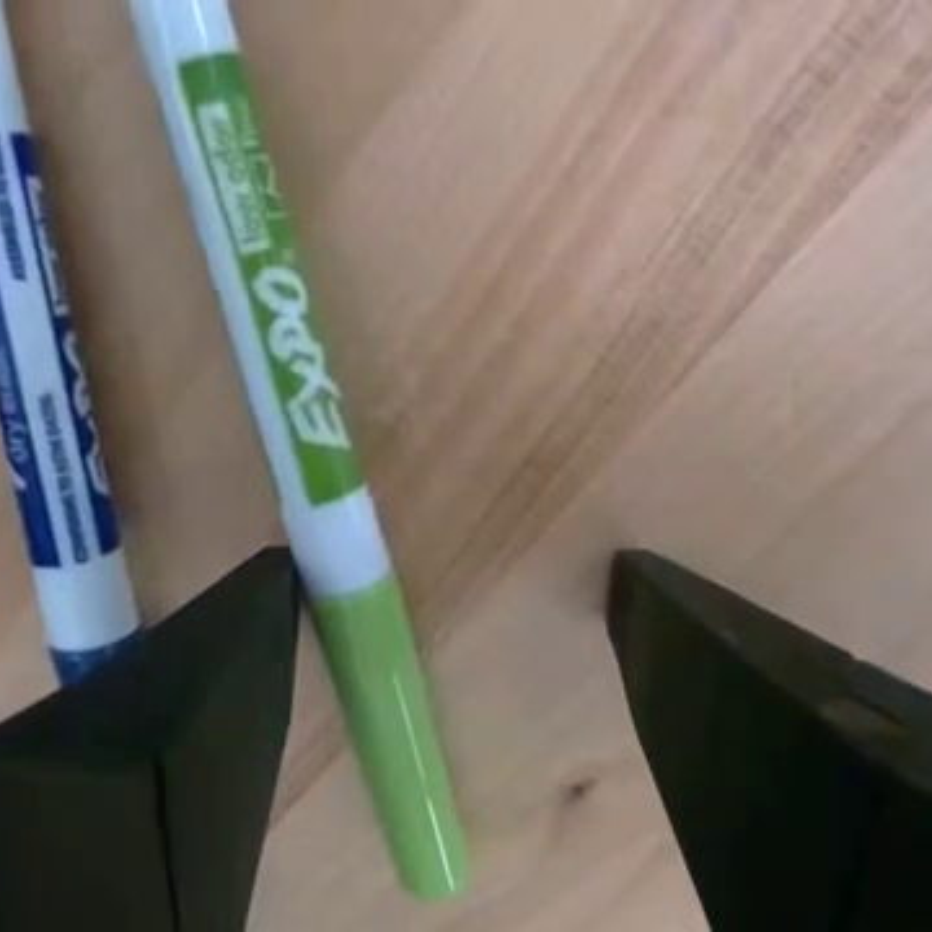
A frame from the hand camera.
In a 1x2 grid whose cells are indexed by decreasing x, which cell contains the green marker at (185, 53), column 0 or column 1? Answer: Column 1.
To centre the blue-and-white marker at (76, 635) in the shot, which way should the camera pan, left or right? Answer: Left.
